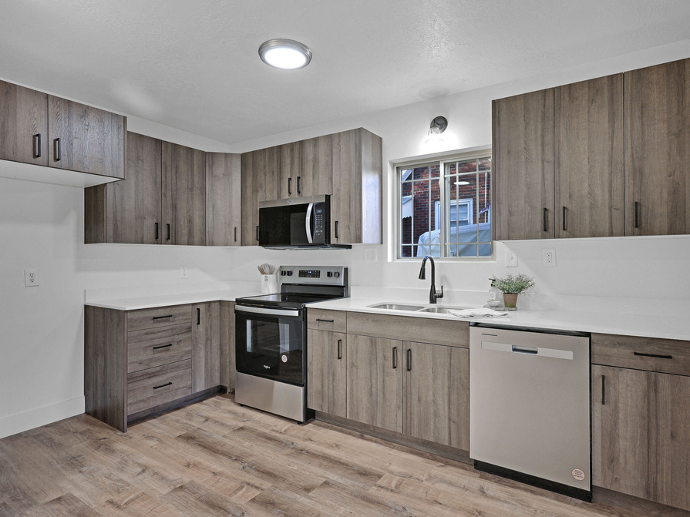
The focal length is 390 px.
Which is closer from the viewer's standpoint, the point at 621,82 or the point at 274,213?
the point at 621,82

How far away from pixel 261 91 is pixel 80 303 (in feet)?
7.34

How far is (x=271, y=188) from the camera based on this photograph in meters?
3.59

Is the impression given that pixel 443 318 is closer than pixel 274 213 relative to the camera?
Yes

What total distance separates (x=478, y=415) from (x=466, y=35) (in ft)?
7.04

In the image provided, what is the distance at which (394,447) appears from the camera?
257 centimetres

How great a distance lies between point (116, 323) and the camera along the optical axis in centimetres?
295

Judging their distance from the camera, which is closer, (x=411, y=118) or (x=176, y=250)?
(x=411, y=118)

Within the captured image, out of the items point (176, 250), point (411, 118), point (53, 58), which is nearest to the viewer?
point (53, 58)

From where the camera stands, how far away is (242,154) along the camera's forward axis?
3.82 meters

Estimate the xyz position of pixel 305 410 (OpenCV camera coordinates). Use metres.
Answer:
(-0.29, 1.14, 2.95)

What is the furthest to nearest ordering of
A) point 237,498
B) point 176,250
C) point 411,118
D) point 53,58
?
point 176,250, point 411,118, point 53,58, point 237,498

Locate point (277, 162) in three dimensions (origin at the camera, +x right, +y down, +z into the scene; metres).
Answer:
(-0.60, -0.86, 3.54)

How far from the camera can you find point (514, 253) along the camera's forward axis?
272cm

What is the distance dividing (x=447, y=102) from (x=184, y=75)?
6.23 feet

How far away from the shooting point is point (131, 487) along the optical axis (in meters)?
2.17

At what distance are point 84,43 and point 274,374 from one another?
2.47m

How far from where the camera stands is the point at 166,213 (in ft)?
11.5

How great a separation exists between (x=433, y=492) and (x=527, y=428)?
1.98 feet

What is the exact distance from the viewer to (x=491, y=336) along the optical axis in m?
2.17

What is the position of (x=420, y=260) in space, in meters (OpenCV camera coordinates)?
(0.62, 0.02, 3.21)

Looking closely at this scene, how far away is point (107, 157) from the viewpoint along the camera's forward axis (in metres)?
2.79

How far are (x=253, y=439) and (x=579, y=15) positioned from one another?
3.18 m
